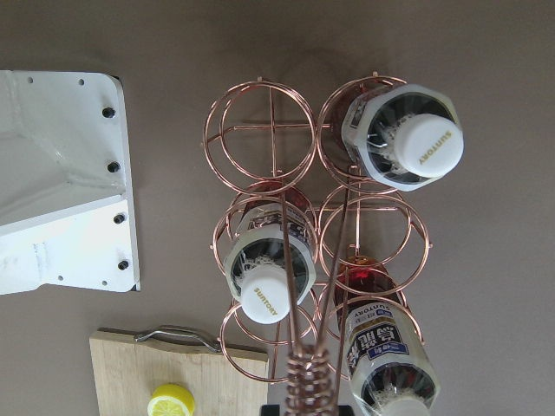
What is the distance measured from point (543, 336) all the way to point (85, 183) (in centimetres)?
53.2

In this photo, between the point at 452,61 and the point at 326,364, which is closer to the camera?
the point at 326,364

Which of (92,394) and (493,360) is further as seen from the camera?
(92,394)

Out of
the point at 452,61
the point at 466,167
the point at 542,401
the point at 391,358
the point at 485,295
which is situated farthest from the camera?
the point at 542,401

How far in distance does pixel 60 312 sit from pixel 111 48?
1.120 feet

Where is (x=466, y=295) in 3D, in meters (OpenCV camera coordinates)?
(0.207, 0.093, 0.442)

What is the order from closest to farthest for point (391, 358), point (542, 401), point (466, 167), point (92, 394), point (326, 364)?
1. point (326, 364)
2. point (391, 358)
3. point (466, 167)
4. point (542, 401)
5. point (92, 394)

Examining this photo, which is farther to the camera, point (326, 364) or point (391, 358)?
point (391, 358)

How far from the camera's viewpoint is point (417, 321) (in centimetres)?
46.0

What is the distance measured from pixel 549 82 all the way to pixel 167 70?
0.365 metres

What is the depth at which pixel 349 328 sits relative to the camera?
0.348 m

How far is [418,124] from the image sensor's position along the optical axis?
0.771 ft

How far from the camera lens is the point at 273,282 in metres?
0.255

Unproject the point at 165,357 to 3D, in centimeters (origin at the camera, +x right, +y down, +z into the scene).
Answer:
(-14.1, 18.4, 50.5)

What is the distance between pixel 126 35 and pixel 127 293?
29.8 cm

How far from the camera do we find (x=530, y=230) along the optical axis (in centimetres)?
41.1

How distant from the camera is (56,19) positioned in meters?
0.410

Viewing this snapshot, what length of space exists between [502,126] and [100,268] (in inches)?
18.15

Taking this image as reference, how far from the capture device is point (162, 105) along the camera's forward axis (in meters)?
0.423

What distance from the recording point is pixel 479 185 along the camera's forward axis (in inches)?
15.93

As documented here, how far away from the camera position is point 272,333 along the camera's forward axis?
48.8cm

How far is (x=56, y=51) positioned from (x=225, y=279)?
0.306 meters

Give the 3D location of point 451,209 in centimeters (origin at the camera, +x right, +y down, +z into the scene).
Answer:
(17.9, -0.1, 41.6)
